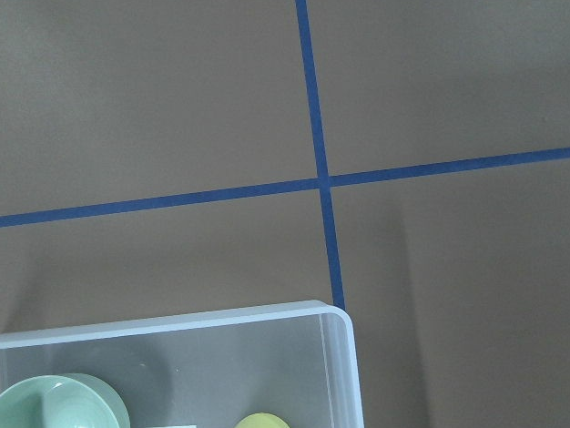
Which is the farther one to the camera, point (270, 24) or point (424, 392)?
point (270, 24)

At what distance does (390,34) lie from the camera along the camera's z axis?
39.4cm

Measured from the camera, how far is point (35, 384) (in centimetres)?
36.3

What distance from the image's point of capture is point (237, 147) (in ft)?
1.28

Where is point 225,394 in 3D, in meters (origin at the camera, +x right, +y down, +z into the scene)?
(-0.053, 0.161, 0.376)

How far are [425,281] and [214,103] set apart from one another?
0.25 m

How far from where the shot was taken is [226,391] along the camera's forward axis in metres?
0.38

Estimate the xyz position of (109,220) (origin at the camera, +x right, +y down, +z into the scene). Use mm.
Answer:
(-161, 6, 389)

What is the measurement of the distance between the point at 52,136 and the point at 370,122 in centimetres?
29.6

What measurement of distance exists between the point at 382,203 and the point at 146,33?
0.27 metres

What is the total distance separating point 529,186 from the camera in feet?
1.25

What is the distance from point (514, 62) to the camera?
0.39 meters

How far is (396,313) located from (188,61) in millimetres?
300

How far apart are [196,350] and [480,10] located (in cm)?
40.6

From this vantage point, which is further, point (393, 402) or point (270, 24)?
point (270, 24)

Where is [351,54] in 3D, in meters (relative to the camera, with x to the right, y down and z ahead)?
(0.061, -0.148, 0.394)

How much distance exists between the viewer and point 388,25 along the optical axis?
0.39m

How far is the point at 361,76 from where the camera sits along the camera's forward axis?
0.39 meters

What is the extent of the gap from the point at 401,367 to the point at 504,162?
0.677ft

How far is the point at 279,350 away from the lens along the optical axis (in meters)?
0.38
